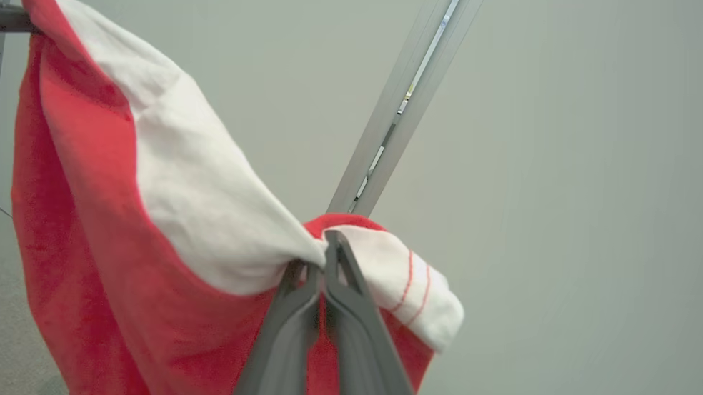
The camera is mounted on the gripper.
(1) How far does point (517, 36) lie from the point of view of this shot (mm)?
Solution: roughly 515 mm
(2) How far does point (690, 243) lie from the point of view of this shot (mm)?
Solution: roughly 502 mm
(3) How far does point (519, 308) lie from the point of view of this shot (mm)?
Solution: roughly 573 mm
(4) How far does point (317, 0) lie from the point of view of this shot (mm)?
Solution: roughly 574 mm
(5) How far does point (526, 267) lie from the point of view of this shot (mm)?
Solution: roughly 561 mm
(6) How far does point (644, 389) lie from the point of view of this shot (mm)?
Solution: roughly 544 mm
